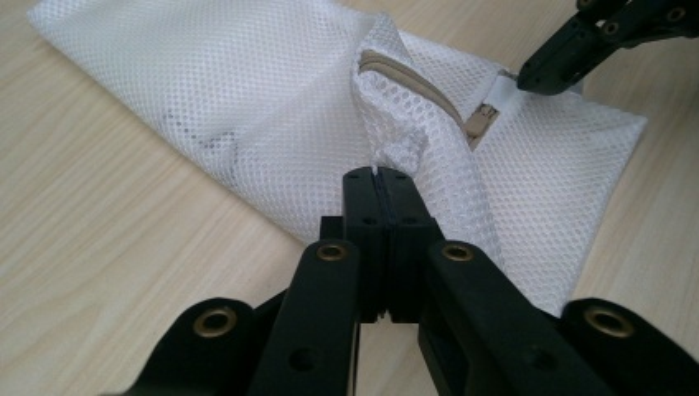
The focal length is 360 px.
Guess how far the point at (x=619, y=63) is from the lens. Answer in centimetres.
23.4

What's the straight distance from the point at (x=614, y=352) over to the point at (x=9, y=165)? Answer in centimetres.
29.7

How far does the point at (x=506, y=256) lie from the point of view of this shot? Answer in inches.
7.0

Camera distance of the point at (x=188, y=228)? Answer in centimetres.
19.3

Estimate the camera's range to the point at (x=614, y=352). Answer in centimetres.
5.3

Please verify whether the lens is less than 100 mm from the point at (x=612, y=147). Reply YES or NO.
NO.

